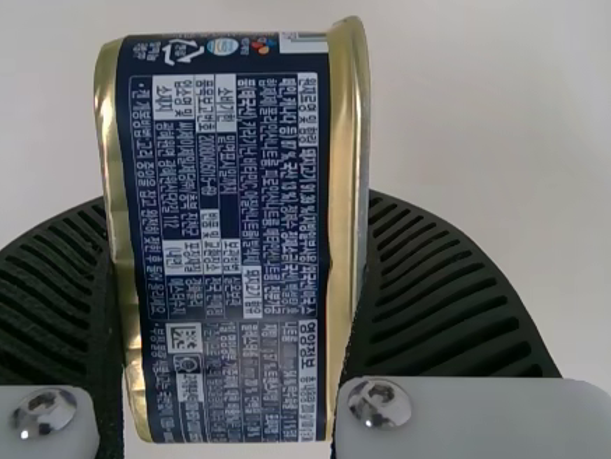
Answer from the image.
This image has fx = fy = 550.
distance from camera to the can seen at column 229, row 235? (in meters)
Around 0.095 m
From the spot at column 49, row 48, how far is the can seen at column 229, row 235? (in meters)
Around 0.203 m
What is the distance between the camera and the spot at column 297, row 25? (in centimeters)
Around 26.0 cm
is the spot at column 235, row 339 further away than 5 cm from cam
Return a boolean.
True
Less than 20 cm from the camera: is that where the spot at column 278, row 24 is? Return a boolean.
False
